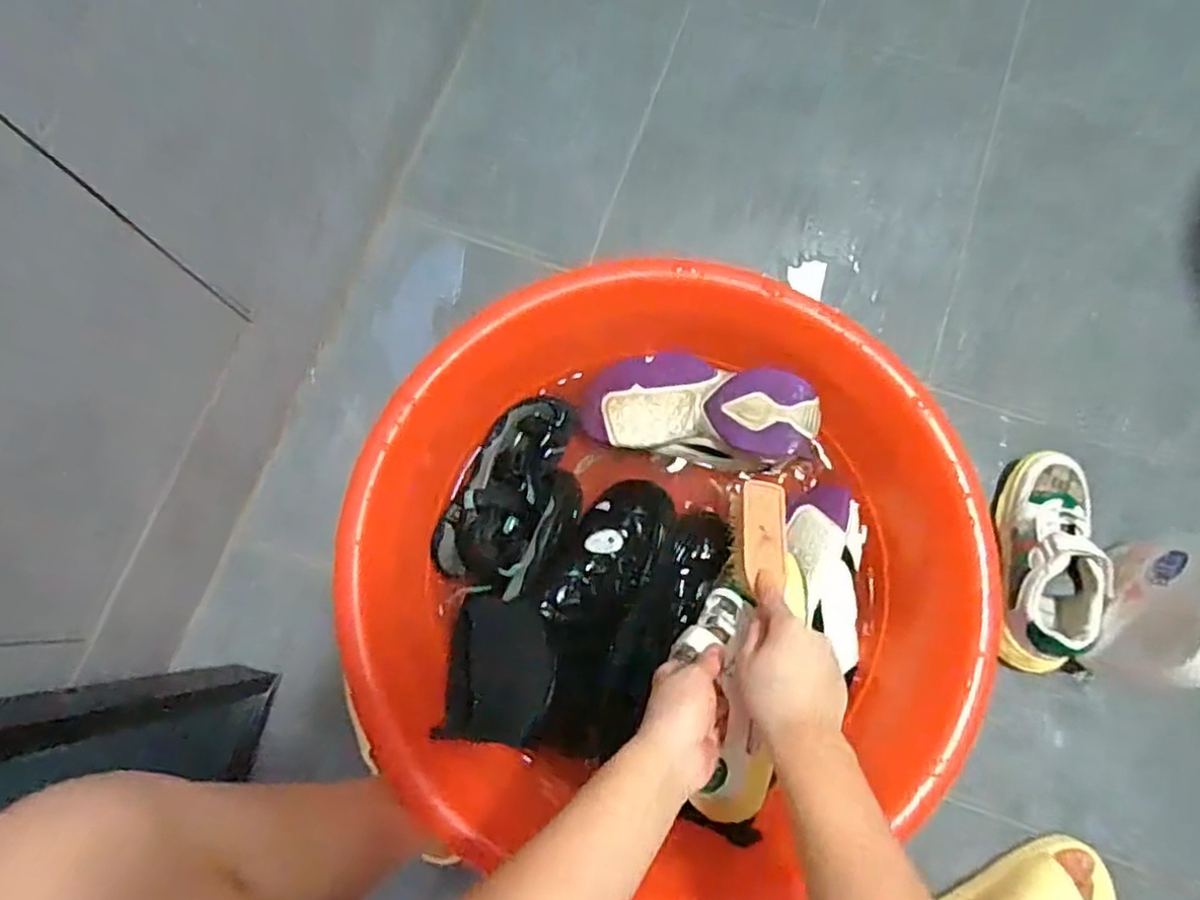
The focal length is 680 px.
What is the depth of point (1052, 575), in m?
0.639
